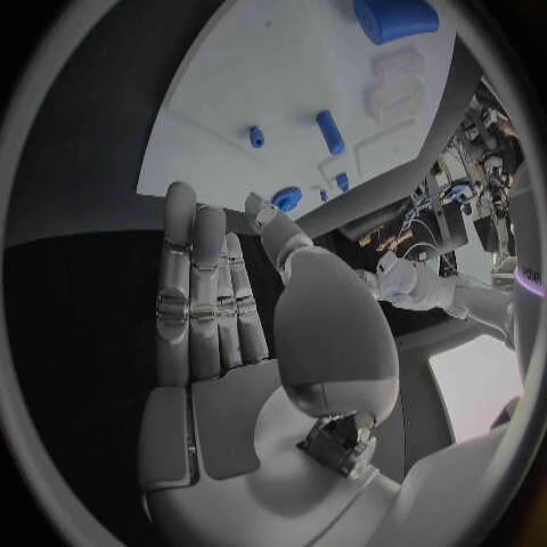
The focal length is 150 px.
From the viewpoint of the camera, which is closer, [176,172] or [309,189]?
[176,172]

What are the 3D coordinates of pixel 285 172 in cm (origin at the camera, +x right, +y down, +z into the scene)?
(2.3, -12.5, 22.1)

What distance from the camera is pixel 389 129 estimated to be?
0.15 metres

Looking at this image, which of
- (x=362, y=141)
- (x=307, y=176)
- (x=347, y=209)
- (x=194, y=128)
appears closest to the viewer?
(x=194, y=128)

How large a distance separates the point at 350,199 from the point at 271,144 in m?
0.37

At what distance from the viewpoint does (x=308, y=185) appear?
274 millimetres

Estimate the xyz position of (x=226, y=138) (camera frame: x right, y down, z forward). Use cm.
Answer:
(-4.6, -11.2, 13.3)

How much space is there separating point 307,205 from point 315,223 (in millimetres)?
212

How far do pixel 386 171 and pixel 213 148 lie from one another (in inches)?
15.66

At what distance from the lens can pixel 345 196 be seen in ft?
1.28

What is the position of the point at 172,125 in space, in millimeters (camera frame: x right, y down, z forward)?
(-86, -103, 94)

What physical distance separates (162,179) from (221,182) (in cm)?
8.1

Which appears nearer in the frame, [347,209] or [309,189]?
[309,189]

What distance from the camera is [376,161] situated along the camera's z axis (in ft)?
0.76

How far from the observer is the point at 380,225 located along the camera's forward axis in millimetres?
1288

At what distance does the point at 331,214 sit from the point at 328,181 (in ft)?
0.85

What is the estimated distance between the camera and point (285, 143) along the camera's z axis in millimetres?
164

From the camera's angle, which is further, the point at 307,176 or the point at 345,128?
the point at 307,176

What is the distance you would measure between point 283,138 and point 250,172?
6.2 centimetres

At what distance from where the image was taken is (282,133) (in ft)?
0.49

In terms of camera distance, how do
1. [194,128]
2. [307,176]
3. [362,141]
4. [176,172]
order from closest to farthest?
[194,128] → [176,172] → [362,141] → [307,176]

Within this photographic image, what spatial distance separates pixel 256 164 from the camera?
18.6 cm

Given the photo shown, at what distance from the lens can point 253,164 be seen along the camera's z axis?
0.18 metres
